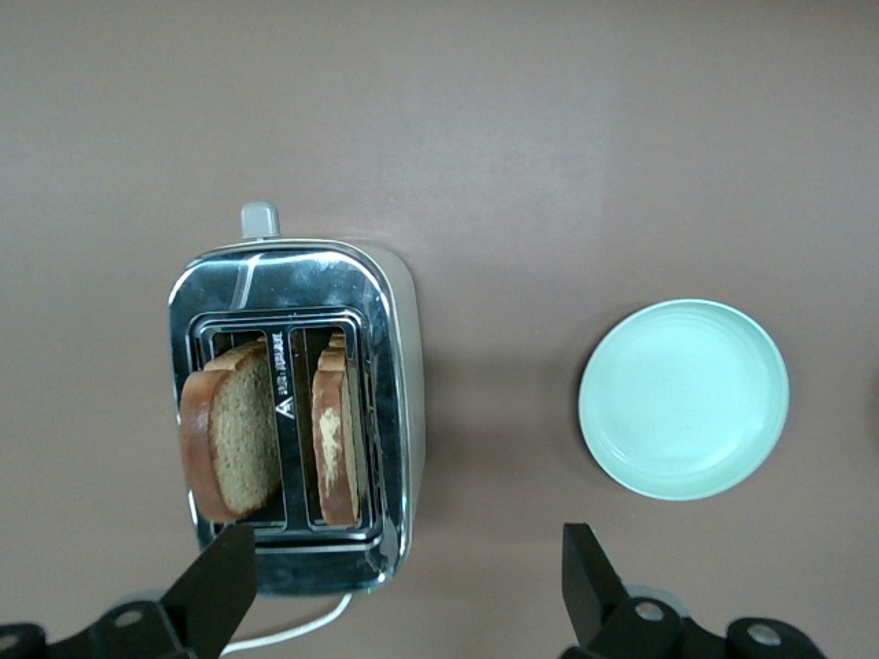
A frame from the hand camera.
Scanning the photo from top to bottom, which of the bread located at [337, 438] or the toaster located at [284, 294] would you reach last?
Answer:
The bread.
Taking min over x of the image's centre point and the mint-green plate located at [684, 391], which would be picked, the centre or the object?
Answer:
The centre.
From the wrist camera's view, if the gripper slides left, is it moving toward or away from the toaster located at [284, 294]?
Answer:
Toward.
